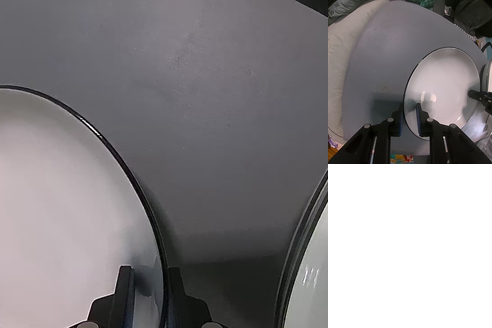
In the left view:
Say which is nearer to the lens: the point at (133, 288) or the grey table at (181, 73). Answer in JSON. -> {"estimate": "point at (133, 288)"}
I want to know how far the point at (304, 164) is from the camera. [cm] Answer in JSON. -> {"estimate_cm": 11.7}
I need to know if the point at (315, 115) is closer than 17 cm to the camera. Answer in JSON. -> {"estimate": true}
